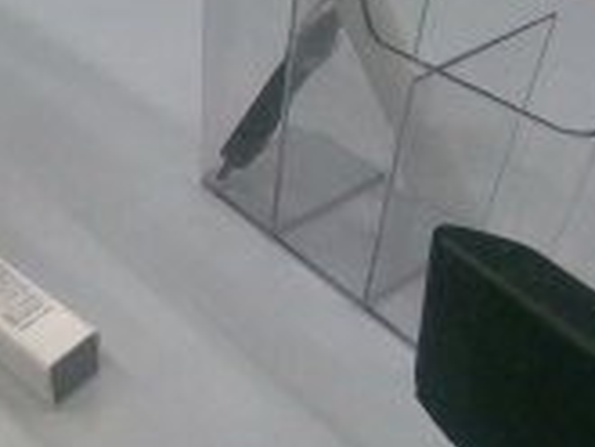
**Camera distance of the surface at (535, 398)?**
8.5 cm

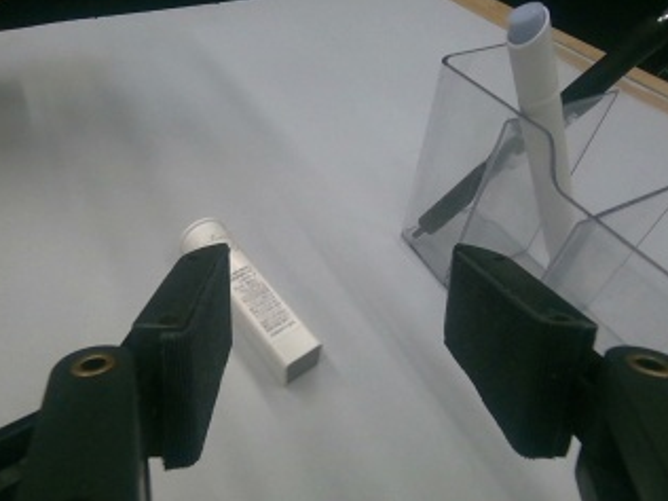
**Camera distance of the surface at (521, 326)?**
7.7 cm

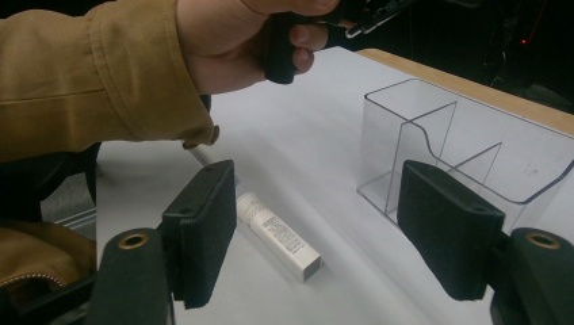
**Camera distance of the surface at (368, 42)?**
140.3 cm

